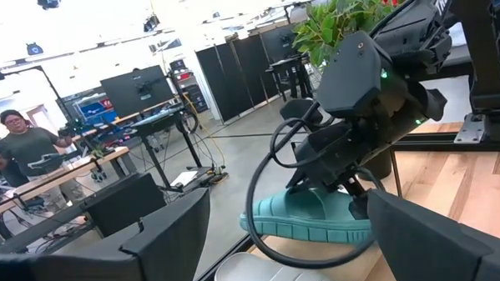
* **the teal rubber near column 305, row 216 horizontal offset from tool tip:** right 4.2 centimeters
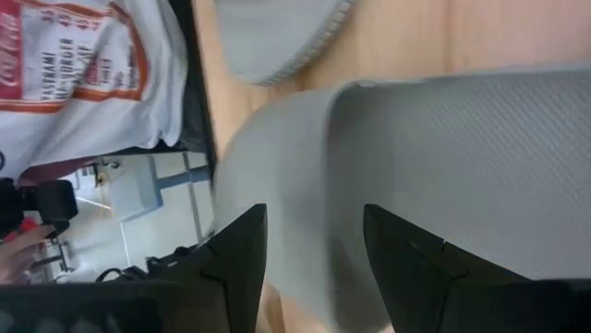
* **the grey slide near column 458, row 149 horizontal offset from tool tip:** right 5.8 centimeters
